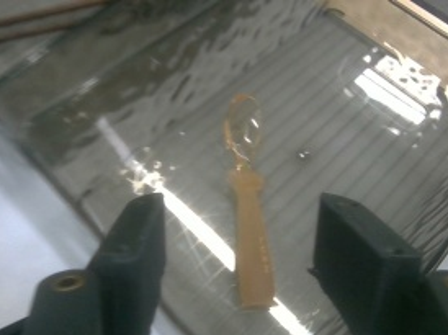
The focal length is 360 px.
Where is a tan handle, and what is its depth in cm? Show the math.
Pixel: (254, 260)
Endpoints: (243, 169), (258, 307)
Size in the image = √((258 − 243)² + (307 − 169)²) = 139 px
Physical size ≈ 8.2 cm
Depth = focal length × physical size ÷ size in the image = 360 × 8.2 ÷ 139 = 21.2 cm
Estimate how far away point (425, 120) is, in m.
0.248
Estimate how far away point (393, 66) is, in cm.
26.5
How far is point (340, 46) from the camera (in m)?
0.270
